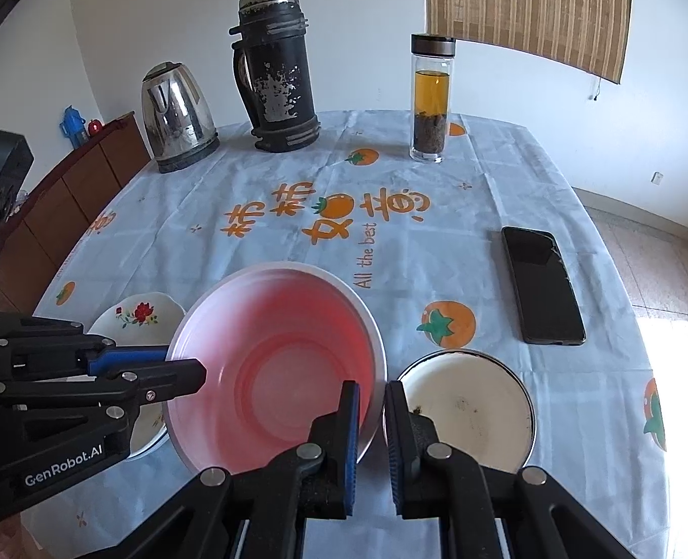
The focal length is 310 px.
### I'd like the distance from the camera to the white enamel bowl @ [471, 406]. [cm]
Approx. 22.4 centimetres

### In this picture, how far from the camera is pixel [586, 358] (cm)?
Approx. 23.2 centimetres

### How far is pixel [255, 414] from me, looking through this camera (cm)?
Approx. 16.6 centimetres

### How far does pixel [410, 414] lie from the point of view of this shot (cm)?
Approx. 9.7 centimetres

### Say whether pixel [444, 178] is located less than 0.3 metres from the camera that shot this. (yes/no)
No

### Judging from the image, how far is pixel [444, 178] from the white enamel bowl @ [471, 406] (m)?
Approx. 0.347 metres

